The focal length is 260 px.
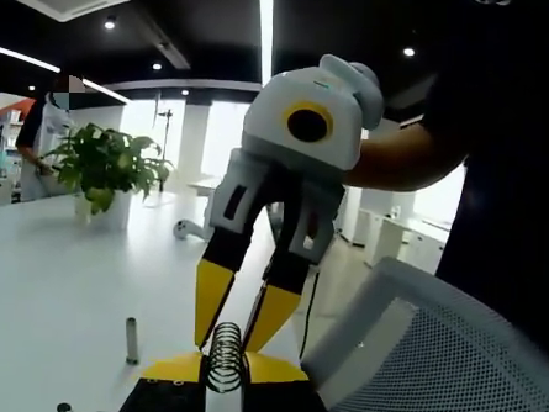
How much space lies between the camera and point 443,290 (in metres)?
0.20

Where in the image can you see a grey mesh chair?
[455,395]

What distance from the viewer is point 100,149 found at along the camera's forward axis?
609 mm

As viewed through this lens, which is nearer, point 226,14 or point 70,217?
point 70,217

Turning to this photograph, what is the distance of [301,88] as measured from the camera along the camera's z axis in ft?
0.43

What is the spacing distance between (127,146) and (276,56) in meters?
3.92

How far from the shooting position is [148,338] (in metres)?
0.27

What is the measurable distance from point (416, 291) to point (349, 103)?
19.3cm

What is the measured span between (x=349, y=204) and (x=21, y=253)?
16.541ft

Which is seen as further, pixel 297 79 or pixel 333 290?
pixel 333 290

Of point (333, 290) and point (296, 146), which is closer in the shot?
point (296, 146)

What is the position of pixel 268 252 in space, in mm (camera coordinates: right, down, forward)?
(-17, 134, 754)

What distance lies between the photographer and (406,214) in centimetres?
407.2

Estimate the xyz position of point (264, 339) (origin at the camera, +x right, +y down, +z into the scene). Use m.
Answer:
(-0.003, 0.071, 0.127)

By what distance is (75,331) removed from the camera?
22.7cm

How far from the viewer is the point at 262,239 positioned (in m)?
0.89

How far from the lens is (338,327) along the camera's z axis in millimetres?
280

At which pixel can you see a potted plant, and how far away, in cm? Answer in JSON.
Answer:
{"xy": [106, 168], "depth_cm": 62.5}

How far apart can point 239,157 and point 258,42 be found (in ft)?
14.02
